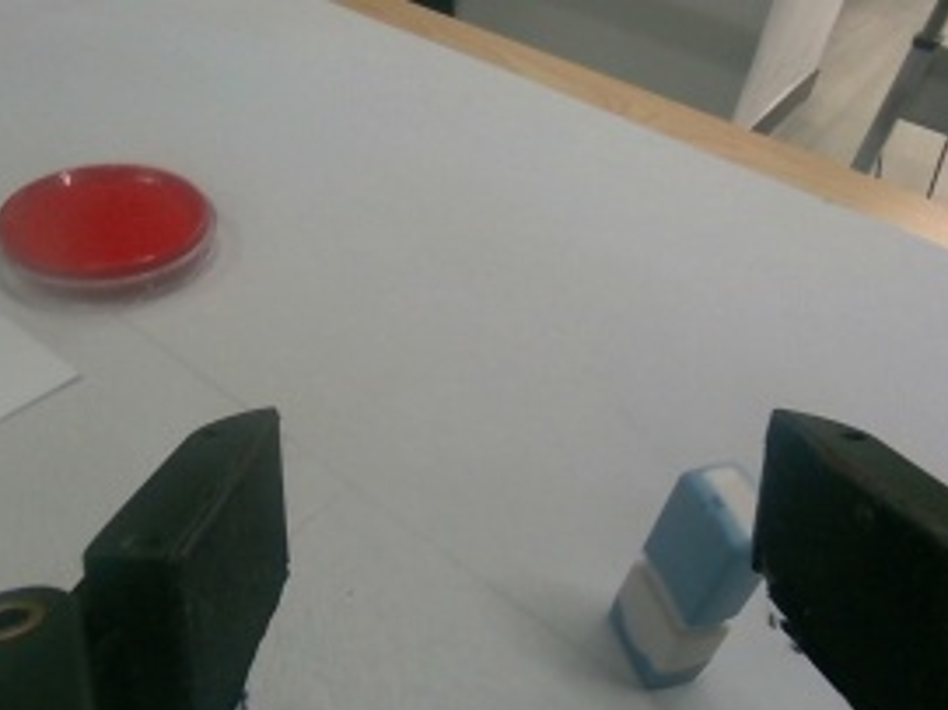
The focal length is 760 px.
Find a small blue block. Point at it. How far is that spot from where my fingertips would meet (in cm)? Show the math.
Where the fingertips would meet: pixel (512, 477), depth: about 11.2 cm
Small blue block: pixel (697, 543), depth: about 15.8 cm
Forward = object depth - fingertip depth = 15.8 - 11.2 = 4.6 cm
Right of the fingertips: about 4.2 cm
Down from the fingertips: about 1.7 cm
Total distance = sqrt(forward^2 + right^2 + down^2) = sqrt(4.6^2 + 4.2^2 + 1.7^2) = 6.5 cm
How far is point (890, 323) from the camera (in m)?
0.31
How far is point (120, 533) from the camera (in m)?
0.07
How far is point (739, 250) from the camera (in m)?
0.34
